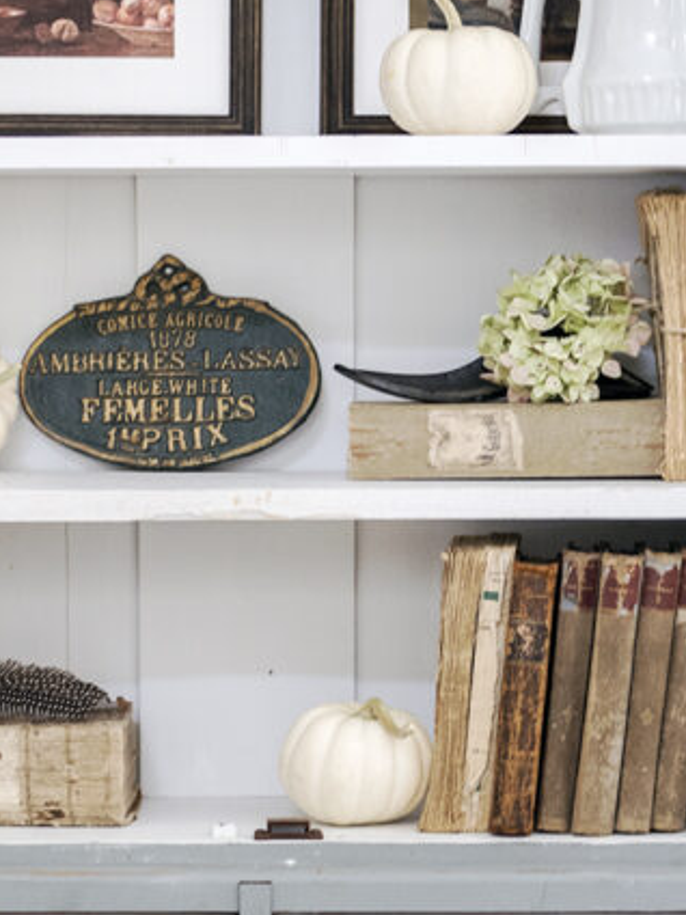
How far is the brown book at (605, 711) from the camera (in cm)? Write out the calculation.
Edge pixels: (623, 554), (591, 835)
Real size ≈ 27.1 cm
Size in the image = √((623 - 591)² + (835 - 554)²) = 283 px
Focal length ≈ 1730 px
Depth = focal length · real size / size in the image = 1730 · 27.1 / 283 = 165.7 cm
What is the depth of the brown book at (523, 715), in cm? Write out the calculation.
Edge pixels: (536, 561), (509, 837)
Real size ≈ 26.6 cm
Size in the image = √((536 - 509)² + (837 - 561)²) = 277 px
Depth = focal length · real size / size in the image = 1730 · 26.6 / 277 = 166.1 cm
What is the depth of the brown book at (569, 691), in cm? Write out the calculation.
Edge pixels: (581, 551), (554, 834)
Real size ≈ 27.3 cm
Size in the image = √((581 - 554)² + (834 - 551)²) = 284 px
Depth = focal length · real size / size in the image = 1730 · 27.3 / 284 = 166.3 cm
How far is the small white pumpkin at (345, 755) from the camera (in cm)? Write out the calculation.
Edge pixels: (279, 762), (431, 762)
Real size ≈ 14.8 cm
Size in the image = 431 - 279 = 152 px
Depth = focal length · real size / size in the image = 1730 · 14.8 / 152 = 168.4 cm
